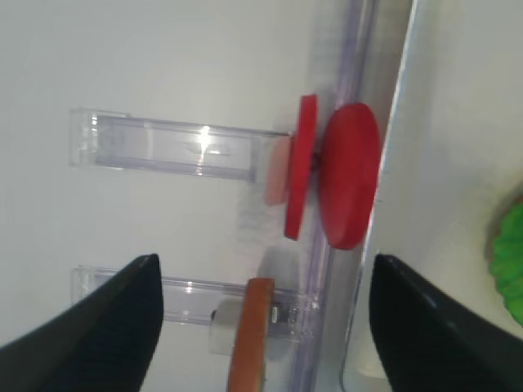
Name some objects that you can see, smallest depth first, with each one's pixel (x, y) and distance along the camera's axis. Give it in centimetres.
- red disc: [302, 149], 18.3 cm
- red disc: [350, 150], 19.6 cm
- orange wooden stick: [247, 367], 20.1 cm

